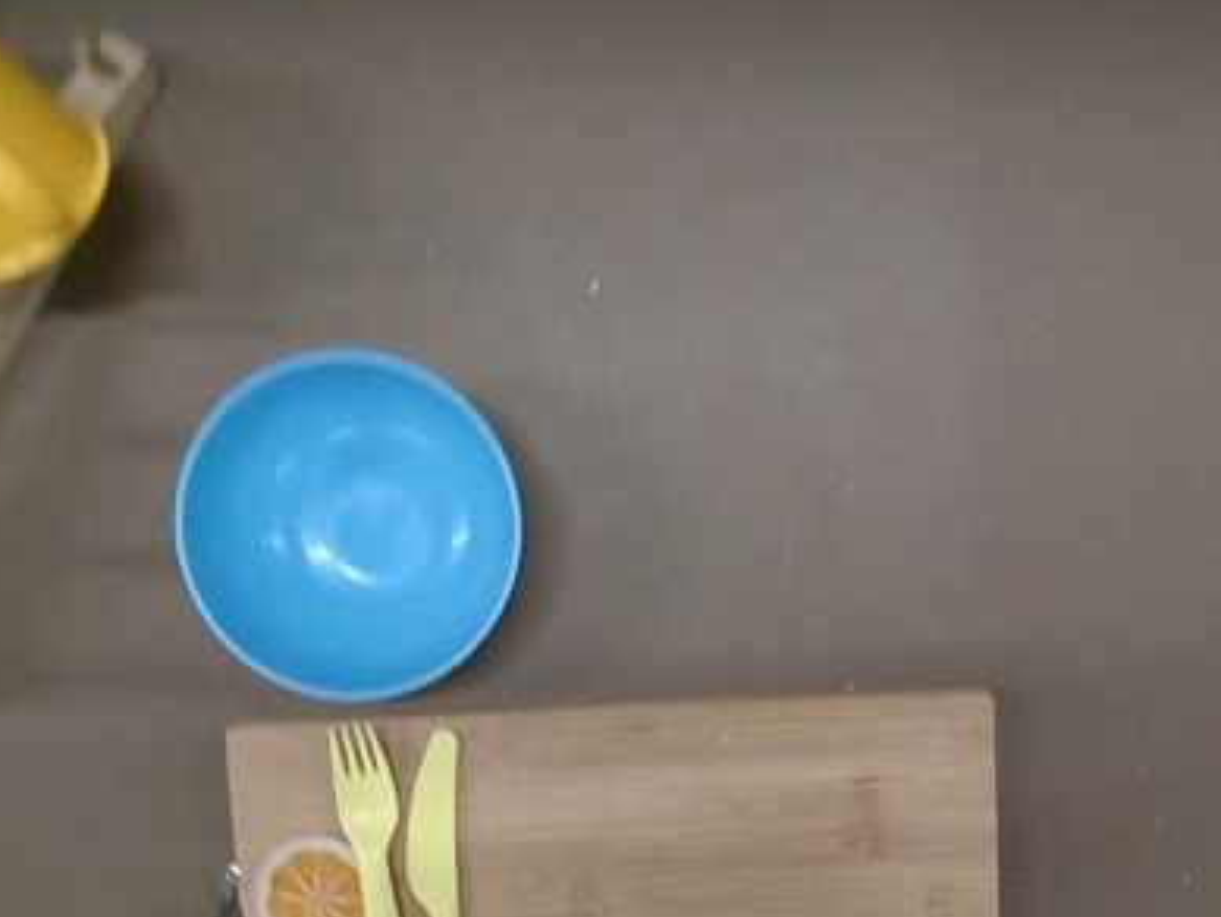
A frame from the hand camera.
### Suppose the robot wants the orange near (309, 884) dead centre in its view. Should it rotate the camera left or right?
left

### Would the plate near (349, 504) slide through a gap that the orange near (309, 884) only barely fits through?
no

